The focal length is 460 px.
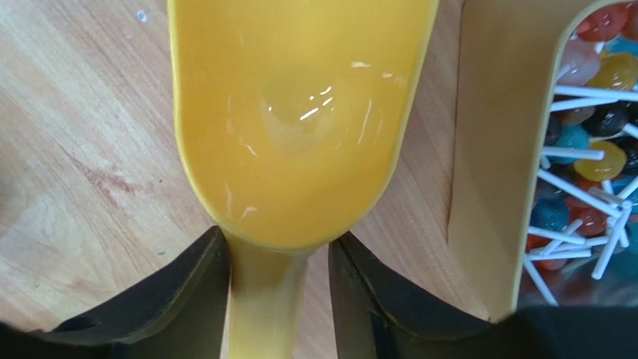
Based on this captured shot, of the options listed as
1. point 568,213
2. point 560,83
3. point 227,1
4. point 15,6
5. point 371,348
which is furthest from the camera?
point 568,213

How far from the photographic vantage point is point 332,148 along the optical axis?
0.116m

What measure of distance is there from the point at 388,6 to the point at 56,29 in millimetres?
99

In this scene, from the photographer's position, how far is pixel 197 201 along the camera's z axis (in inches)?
6.63

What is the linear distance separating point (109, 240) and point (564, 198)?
169 mm

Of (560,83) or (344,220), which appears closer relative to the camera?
(344,220)

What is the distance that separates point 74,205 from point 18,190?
0.020 m

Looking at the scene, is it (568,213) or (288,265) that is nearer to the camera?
(288,265)

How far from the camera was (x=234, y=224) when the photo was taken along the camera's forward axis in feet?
0.376

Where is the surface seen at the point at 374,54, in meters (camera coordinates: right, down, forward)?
(0.013, -0.029, 0.108)

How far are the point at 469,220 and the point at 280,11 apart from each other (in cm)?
10.4

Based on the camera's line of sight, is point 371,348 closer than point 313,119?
Yes

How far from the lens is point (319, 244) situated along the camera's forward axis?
0.115 meters

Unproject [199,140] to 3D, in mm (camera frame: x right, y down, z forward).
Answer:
(-29, -10, 111)

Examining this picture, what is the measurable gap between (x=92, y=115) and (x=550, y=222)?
0.164 metres

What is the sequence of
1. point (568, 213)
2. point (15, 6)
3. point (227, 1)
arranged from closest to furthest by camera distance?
point (227, 1) < point (15, 6) < point (568, 213)

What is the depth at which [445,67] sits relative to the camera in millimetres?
157

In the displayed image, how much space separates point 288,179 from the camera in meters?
0.116

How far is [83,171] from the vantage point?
0.155 m

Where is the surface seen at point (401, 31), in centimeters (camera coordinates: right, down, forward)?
(1.8, -3.3, 10.5)

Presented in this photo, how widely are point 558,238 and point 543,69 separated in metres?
0.082

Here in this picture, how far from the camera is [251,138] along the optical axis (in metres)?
0.115

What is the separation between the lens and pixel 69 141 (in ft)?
0.489
